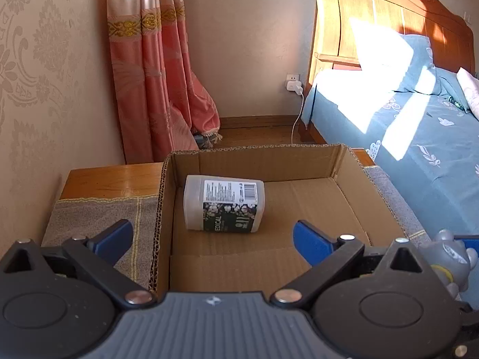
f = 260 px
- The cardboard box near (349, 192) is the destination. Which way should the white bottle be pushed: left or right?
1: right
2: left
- 1: right
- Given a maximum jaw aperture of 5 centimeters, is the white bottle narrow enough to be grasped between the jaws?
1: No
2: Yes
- 1: No
